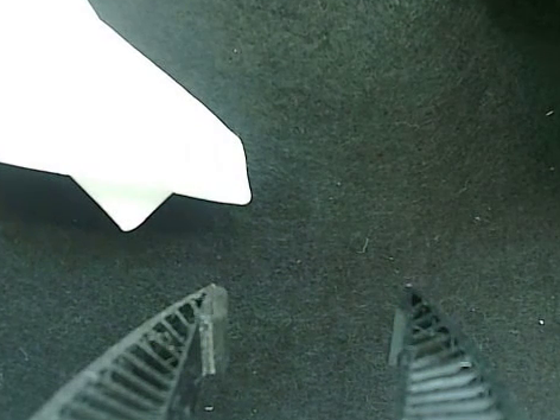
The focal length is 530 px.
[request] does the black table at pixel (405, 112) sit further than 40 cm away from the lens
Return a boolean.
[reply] False
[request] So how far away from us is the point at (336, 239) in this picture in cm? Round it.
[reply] About 17 cm
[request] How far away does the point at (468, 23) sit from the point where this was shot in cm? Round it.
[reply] About 16 cm
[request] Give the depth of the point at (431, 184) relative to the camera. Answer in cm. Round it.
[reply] About 17 cm
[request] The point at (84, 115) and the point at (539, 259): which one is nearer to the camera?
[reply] The point at (84, 115)
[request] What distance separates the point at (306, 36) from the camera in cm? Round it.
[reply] About 16 cm
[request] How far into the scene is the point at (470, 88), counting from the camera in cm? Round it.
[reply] About 16 cm
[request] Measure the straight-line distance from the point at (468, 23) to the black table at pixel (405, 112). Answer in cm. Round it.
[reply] About 3 cm
